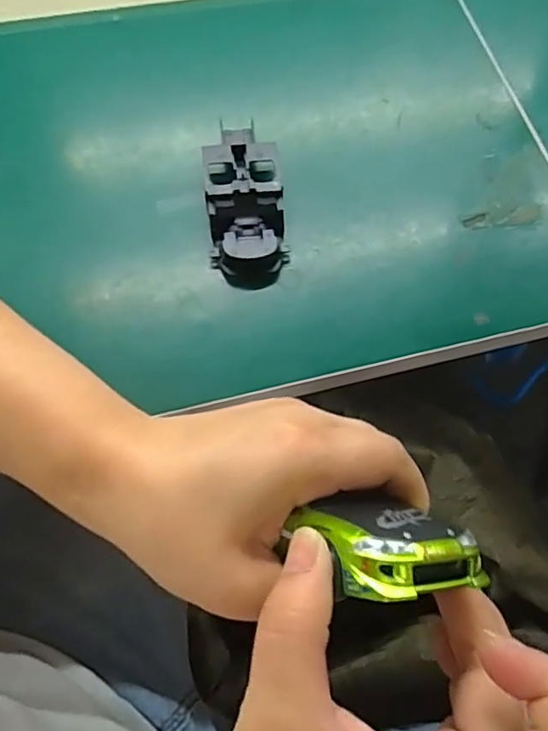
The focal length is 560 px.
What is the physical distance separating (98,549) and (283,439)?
11.19 inches

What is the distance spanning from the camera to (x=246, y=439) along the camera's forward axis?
0.655ft

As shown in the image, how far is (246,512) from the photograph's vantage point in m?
0.190

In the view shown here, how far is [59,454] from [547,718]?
174 millimetres

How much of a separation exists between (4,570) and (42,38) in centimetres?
37.5

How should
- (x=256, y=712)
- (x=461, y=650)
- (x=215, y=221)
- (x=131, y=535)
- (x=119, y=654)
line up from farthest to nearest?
(x=119, y=654) > (x=215, y=221) > (x=131, y=535) > (x=461, y=650) > (x=256, y=712)

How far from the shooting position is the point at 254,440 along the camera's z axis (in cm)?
19.8

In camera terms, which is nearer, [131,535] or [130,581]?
[131,535]

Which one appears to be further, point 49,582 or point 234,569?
point 49,582

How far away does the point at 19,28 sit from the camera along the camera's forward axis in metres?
0.392

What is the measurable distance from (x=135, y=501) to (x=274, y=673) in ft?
0.251

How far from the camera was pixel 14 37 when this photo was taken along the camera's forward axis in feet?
1.300

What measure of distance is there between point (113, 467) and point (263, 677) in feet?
0.288

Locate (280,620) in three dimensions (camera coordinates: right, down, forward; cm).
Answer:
(0.2, 7.3, 16.1)

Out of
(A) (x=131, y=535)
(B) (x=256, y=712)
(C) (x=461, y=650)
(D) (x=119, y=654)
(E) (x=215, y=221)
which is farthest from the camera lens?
(D) (x=119, y=654)

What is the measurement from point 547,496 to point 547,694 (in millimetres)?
886

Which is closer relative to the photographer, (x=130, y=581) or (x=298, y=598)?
(x=298, y=598)

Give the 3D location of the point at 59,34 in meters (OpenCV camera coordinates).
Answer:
(-0.147, -0.228, 0.397)

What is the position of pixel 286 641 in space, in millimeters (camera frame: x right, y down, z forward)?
(4, 77, 157)

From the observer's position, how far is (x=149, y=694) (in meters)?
0.378

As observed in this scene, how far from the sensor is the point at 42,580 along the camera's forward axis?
1.355ft

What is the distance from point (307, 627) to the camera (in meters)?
0.158

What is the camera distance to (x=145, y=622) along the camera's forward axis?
40.5 cm
